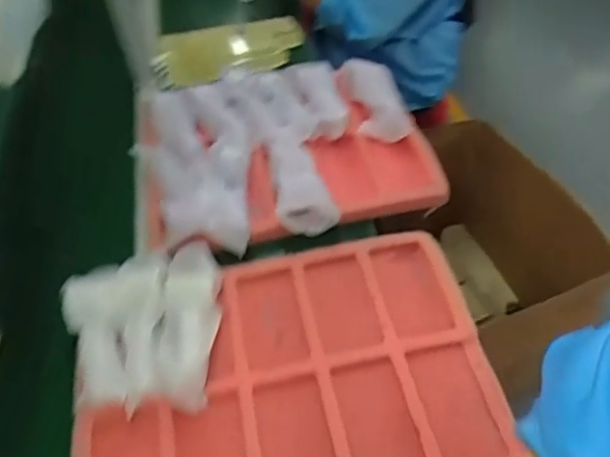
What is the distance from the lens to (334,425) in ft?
1.92

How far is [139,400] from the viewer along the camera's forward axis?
23.31 inches

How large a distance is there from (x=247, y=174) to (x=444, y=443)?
42.9 centimetres

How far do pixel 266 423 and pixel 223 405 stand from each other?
5.4 cm

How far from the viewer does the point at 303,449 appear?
1.862ft

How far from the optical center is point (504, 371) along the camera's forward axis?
1193 millimetres

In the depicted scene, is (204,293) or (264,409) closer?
(264,409)

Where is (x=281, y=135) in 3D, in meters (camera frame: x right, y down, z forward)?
(-0.036, -0.140, 0.819)

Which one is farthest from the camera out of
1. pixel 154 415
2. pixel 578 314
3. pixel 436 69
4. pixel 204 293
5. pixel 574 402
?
pixel 436 69

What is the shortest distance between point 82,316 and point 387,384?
1.195ft

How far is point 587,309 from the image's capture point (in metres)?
1.15

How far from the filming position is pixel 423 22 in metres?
1.20

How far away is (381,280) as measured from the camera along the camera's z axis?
0.70 m

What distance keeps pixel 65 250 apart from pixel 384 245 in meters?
0.64

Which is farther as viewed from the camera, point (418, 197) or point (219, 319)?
point (418, 197)

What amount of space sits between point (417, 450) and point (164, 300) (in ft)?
1.10

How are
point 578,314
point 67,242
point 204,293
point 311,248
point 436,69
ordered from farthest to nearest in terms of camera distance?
point 436,69 → point 578,314 → point 67,242 → point 311,248 → point 204,293

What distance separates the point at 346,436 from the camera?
0.58m

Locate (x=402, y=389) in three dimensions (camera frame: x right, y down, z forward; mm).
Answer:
(109, 181, 610)

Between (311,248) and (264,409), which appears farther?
(311,248)

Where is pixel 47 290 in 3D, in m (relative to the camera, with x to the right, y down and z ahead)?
(-0.486, 0.118, 1.030)

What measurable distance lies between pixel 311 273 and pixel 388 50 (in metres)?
0.64

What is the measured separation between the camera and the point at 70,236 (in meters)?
1.03
